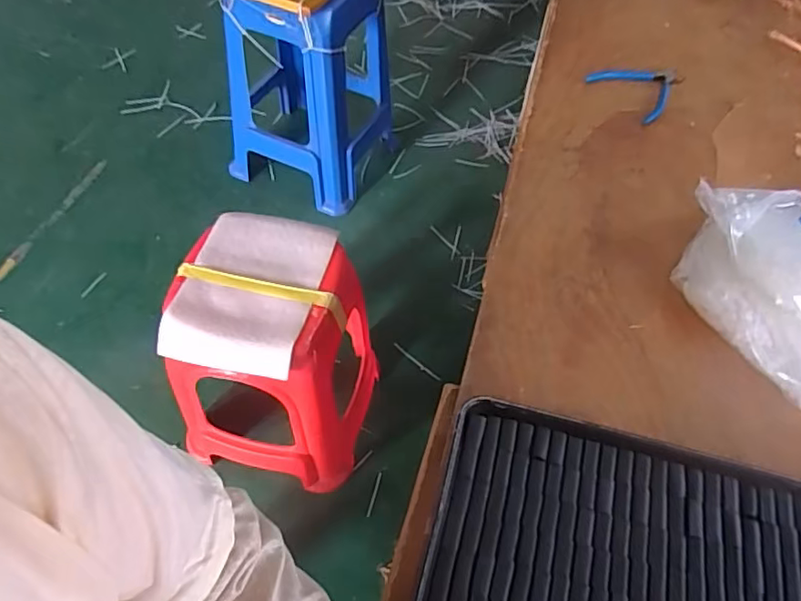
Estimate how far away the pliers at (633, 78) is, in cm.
86.2
